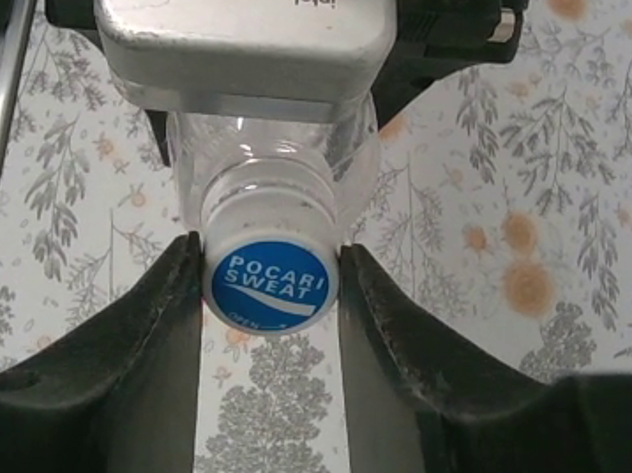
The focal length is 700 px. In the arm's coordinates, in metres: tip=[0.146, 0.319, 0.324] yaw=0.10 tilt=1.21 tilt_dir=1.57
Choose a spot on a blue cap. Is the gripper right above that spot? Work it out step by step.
Blue cap: pixel (269, 283)
Spot straight below the gripper: (274, 257)
Gap right in the image: about -0.002 m
Gap up in the image: about -0.007 m
Image right, in the arm's axes = (cos(yaw), sin(yaw)) = (cos(0.10), sin(0.10)) = (0.995, 0.100)
Image up, in the arm's axes = (-sin(yaw), cos(yaw)) = (-0.100, 0.995)
Move = gap right * image right + gap up * image up = -0.002 * (0.995, 0.100) + (-0.007) * (-0.100, 0.995) = (-0.001, -0.007) m
Goal = tip + move = (0.146, 0.319) + (-0.001, -0.007) = (0.145, 0.312) m
Distance to move = sqrt((-0.001)^2 + (-0.007)^2) = 0.007 m
Lined up (within 0.02 m)? 0.007 < 0.02, so yes
